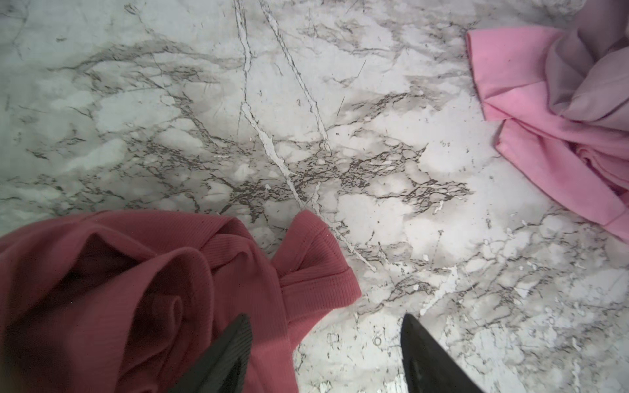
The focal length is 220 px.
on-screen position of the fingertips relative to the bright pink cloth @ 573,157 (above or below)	below
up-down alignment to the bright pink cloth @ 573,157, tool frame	3 centimeters up
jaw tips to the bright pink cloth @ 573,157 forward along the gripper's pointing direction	13 centimeters
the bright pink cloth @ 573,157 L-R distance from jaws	23 centimeters right
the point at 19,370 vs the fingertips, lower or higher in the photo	lower
